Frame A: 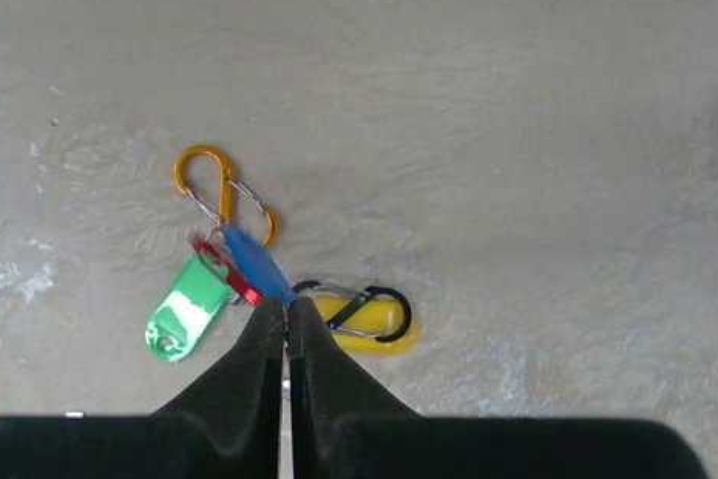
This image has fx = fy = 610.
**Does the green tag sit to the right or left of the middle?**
left

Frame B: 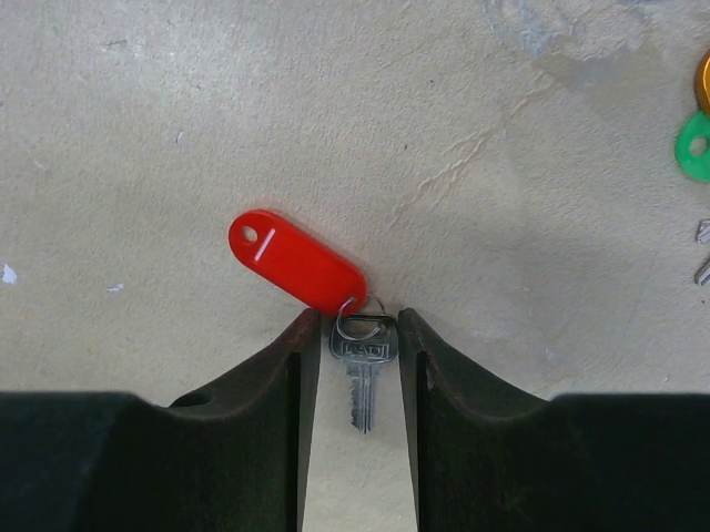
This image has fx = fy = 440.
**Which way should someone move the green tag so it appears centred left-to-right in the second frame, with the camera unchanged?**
left

